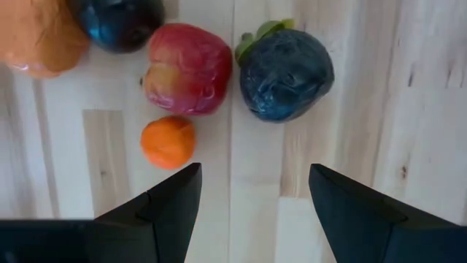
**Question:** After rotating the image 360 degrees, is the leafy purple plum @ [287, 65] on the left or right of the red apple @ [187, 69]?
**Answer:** right

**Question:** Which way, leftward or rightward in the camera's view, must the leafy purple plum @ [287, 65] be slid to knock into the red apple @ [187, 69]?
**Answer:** leftward

